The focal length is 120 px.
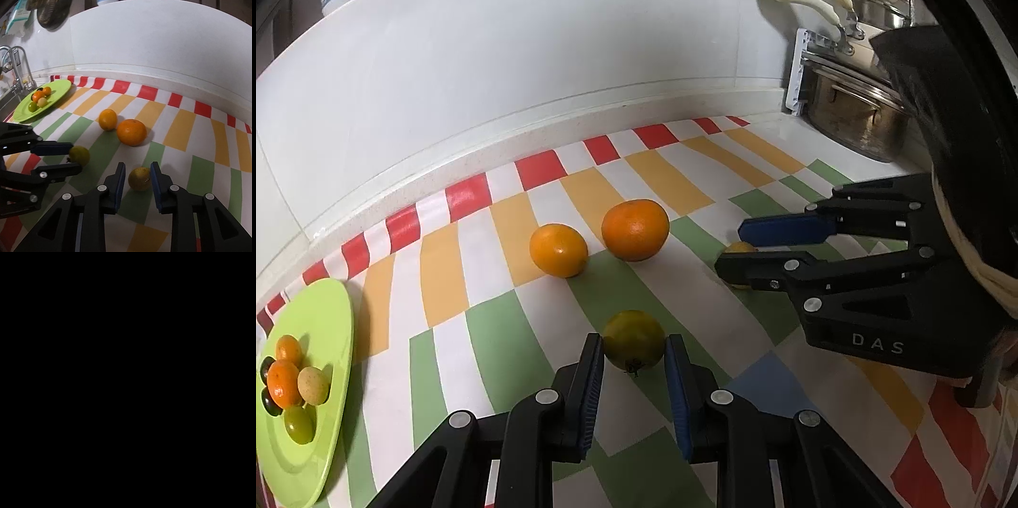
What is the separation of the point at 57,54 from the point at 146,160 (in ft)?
1.62

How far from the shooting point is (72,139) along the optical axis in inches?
7.36

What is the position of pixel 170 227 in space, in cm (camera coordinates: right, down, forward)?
(4.5, 10.9, 8.7)

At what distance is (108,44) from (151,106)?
0.21 metres

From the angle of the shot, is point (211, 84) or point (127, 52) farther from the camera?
point (127, 52)

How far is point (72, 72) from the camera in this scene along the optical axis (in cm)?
36.3

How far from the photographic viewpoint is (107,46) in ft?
0.88

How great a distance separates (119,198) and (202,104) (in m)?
0.25

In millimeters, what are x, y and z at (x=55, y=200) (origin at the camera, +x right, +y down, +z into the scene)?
(-95, 93, 113)

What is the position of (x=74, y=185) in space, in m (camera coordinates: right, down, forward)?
(-0.069, 0.075, 0.131)

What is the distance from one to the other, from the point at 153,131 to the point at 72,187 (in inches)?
5.92

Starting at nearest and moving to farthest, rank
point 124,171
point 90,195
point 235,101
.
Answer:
point 90,195
point 124,171
point 235,101

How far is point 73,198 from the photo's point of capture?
6.6 centimetres

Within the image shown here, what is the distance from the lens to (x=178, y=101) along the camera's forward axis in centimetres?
24.2

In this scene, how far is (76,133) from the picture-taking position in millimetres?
197

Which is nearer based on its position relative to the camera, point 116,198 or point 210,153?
point 116,198

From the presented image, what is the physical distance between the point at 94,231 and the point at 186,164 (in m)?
0.14

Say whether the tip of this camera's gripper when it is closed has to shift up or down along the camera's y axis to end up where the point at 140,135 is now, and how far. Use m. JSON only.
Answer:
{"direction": "up", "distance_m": 0.032}

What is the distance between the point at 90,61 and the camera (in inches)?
12.73

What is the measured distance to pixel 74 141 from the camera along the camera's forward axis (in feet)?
0.60

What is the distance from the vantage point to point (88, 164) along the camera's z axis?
0.15 metres

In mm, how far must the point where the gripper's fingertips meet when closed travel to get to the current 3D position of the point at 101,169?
53

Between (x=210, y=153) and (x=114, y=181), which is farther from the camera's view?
(x=210, y=153)

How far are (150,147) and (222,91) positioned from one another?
0.22 meters

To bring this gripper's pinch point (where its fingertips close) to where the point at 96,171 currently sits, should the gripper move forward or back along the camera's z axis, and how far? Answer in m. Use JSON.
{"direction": "forward", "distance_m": 0.019}

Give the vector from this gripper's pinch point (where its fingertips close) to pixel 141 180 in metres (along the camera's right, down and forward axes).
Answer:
(0.000, 0.009, -0.017)

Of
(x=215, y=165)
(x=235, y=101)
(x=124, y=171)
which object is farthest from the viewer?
(x=235, y=101)
